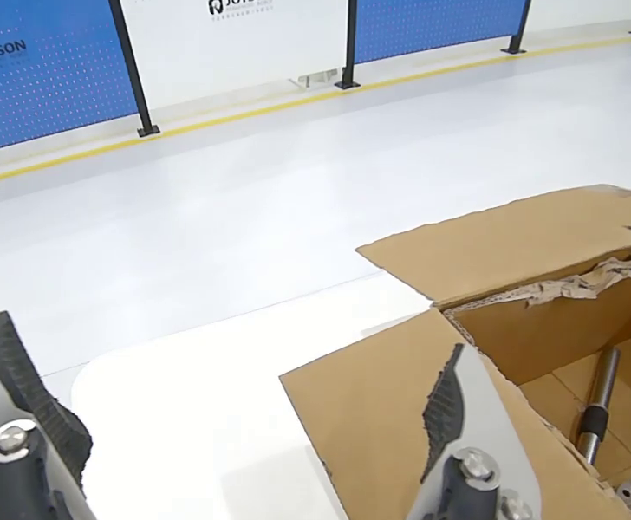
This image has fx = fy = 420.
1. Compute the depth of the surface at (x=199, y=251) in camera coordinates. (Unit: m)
About 1.679 meters.
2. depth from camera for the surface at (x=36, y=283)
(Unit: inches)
About 59.4 inches.
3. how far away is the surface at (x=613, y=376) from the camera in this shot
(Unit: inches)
About 17.6 inches.
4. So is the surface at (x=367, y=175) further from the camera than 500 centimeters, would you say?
No.
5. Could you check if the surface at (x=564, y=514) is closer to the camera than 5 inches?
No.
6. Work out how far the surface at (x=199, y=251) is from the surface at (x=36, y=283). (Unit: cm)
About 67.8 centimeters.
